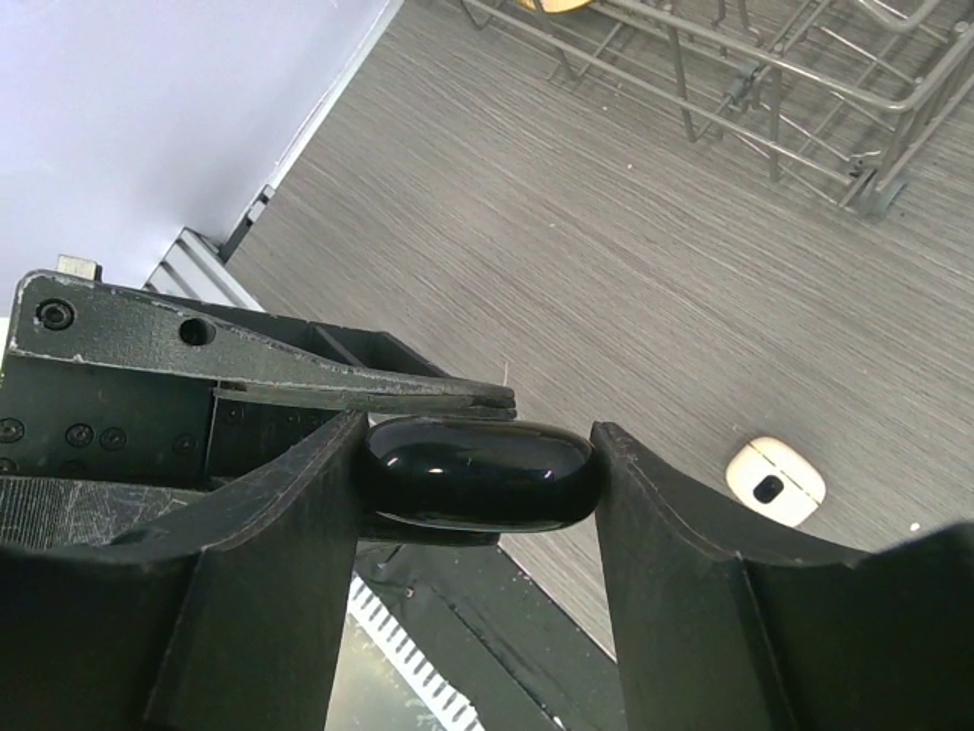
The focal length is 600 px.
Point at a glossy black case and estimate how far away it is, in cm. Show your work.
Location: (475, 475)
Endpoints: (477, 530), (482, 422)
Apparent size = √((482 − 477)² + (530 − 422)²) = 108 px
True size ≈ 2.3 cm
Depth = focal length × true size / apparent size = 600 × 2.3 / 108 = 12.8 cm
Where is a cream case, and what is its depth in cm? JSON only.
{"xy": [776, 482], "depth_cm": 36.2}
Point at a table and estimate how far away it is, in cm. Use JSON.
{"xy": [611, 244], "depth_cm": 45.0}
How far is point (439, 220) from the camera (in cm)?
51.3
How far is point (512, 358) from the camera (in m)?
0.47
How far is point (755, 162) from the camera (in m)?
0.42
